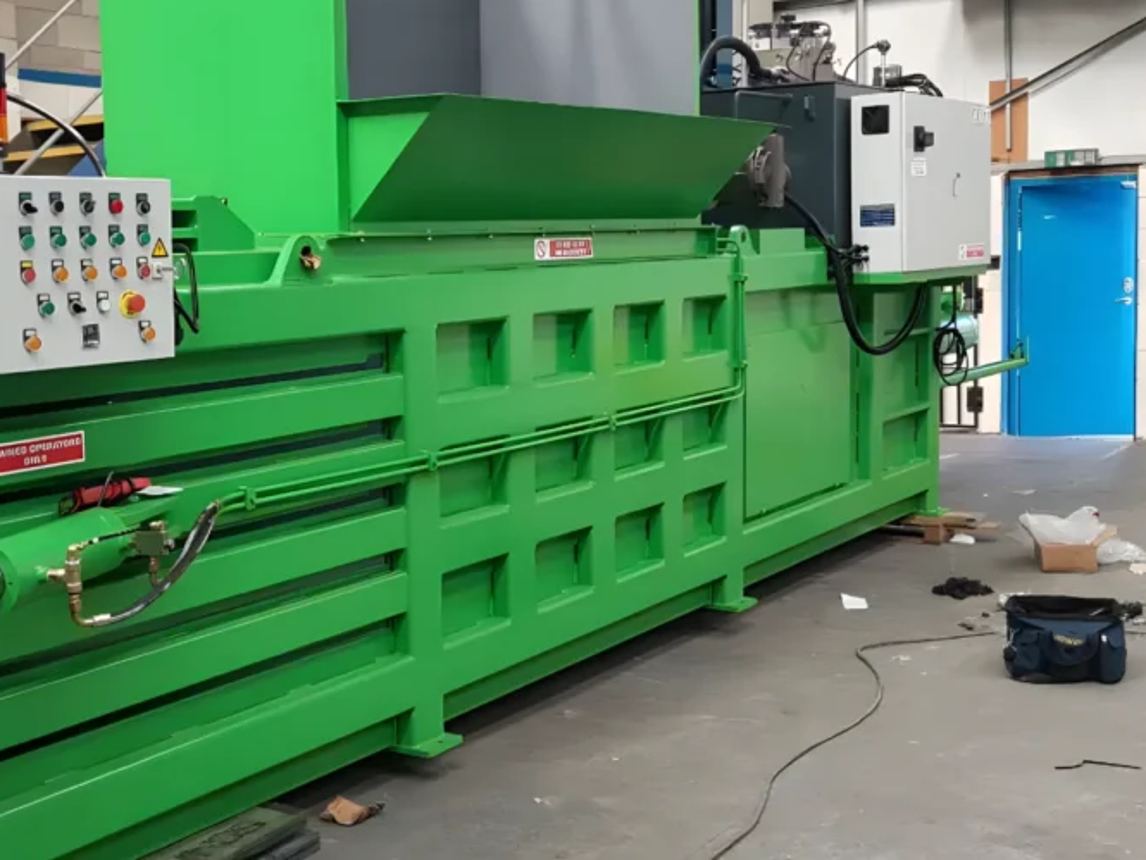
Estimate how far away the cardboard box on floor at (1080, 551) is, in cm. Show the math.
Edge pixels: (1035, 550), (1116, 533)
Real size ≈ 30.9 cm
Size in pixels = sqrt((1116 - 1035)^2 + (550 - 533)^2) = 83 px
Focal length ≈ 1500 px
Distance = focal length * real size / size in pixels = 1500 * 30.9 / 83 = 558.4 cm
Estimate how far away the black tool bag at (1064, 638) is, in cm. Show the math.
Edge pixels: (1006, 638), (1126, 639)
Real size ≈ 33.7 cm
Size in pixels = sqrt((1126 - 1006)^2 + (639 - 638)^2) = 120 px
Distance = focal length * real size / size in pixels = 1500 * 33.7 / 120 = 421.3 cm
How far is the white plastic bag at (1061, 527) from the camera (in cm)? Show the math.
Edge pixels: (1027, 532), (1104, 523)
Real size ≈ 29.8 cm
Size in pixels = sqrt((1104 - 1027)^2 + (532 - 523)^2) = 78 px
Distance = focal length * real size / size in pixels = 1500 * 29.8 / 78 = 573.1 cm
